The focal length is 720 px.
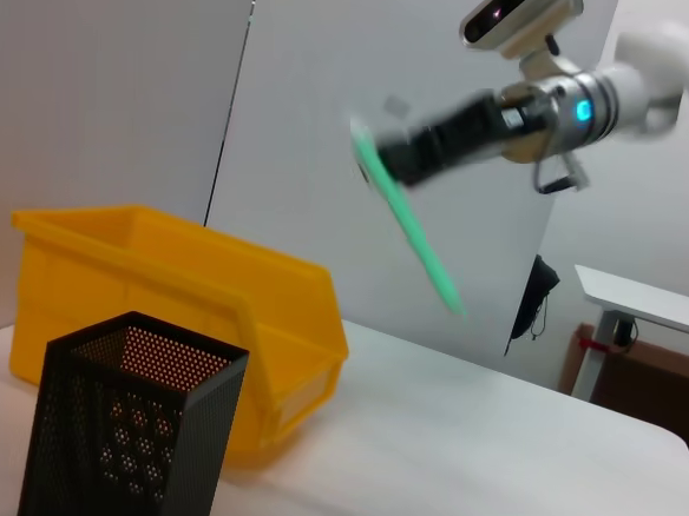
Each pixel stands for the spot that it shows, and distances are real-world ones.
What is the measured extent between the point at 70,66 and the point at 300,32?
347 mm

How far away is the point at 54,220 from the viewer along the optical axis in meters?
0.512

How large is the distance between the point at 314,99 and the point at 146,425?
63.0cm

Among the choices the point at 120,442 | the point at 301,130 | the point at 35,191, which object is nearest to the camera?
the point at 120,442

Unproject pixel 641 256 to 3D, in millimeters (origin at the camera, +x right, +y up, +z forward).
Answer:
(1045, 6, 2556)

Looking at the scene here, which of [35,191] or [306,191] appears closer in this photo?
[35,191]

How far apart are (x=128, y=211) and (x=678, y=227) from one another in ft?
7.696

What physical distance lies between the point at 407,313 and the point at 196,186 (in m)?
0.306

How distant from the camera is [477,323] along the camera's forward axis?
2.817ft

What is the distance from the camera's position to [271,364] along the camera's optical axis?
1.834 ft

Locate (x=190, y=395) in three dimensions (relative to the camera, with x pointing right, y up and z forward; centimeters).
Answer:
(-6.7, -6.0, 31.2)

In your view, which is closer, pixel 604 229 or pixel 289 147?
pixel 289 147

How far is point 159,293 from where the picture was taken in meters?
0.455

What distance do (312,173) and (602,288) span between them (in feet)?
4.765

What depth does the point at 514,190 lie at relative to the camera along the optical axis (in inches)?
32.45

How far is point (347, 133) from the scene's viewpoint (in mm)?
876

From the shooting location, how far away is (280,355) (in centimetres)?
56.1

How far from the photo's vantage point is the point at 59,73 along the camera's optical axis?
58.9 centimetres

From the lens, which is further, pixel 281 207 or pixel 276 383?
pixel 281 207

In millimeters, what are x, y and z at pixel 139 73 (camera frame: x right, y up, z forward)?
(-198, 179, 702)

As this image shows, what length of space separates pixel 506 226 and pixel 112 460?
0.601 metres

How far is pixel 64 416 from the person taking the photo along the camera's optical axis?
1.061ft

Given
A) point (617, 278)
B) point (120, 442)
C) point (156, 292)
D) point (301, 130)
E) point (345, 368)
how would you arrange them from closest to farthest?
point (120, 442) → point (156, 292) → point (345, 368) → point (301, 130) → point (617, 278)
